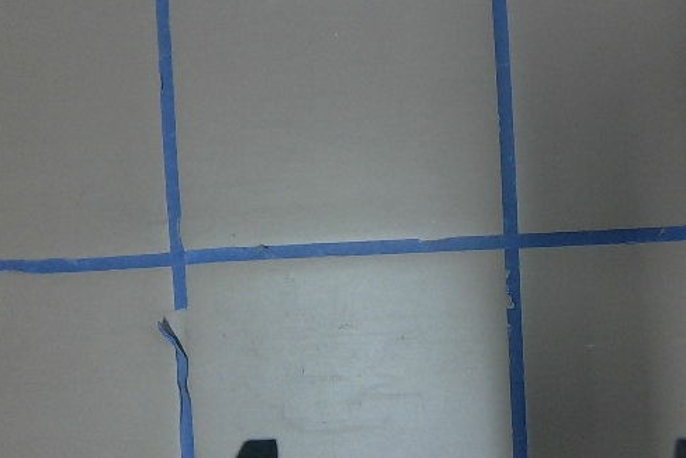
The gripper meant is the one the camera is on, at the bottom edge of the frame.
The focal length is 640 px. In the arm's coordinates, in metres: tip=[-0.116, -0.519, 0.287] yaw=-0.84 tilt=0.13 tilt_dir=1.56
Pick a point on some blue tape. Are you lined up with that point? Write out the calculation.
Blue tape: at (186, 412)
Going straight down, the gripper lands at: (480, 298)
Error right in the picture ~ -0.216 m
Error up in the picture ~ -0.083 m
Picture right, in the arm's axes = (cos(yaw), sin(yaw)) = (cos(-0.84), sin(-0.84)) = (0.667, -0.745)
Picture up, in the arm's axes = (-sin(yaw), cos(yaw)) = (0.745, 0.667)
Move = error right * picture right + error up * picture up = -0.216 * (0.667, -0.745) + (-0.083) * (0.745, 0.667) = (-0.206, 0.106) m
New position = tip + move = (-0.116, -0.519) + (-0.206, 0.106) = (-0.322, -0.413) m
Length of the move = sqrt((-0.206)**2 + 0.106**2) = 0.232 m
Lined up (within 0.02 m)? 0.232 >= 0.02, so no
